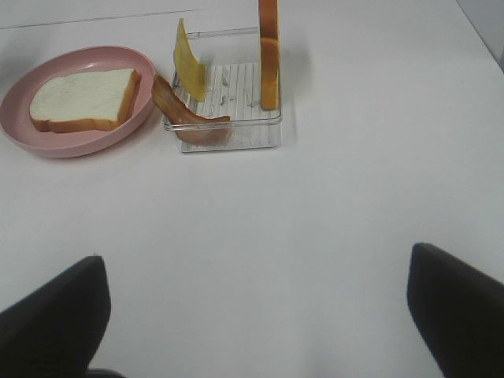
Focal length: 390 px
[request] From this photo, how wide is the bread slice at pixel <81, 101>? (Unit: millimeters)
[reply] roughly 131mm
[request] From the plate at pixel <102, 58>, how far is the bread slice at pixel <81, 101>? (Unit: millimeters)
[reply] roughly 112mm
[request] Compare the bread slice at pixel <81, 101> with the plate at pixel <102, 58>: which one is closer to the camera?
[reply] the bread slice
